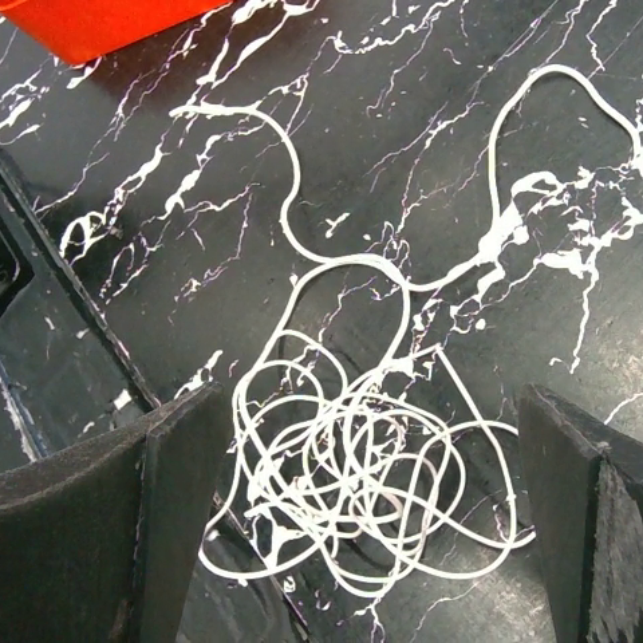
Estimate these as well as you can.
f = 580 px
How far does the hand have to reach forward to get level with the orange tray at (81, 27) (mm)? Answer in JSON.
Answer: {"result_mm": 294}
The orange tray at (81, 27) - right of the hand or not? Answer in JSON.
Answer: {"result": false}
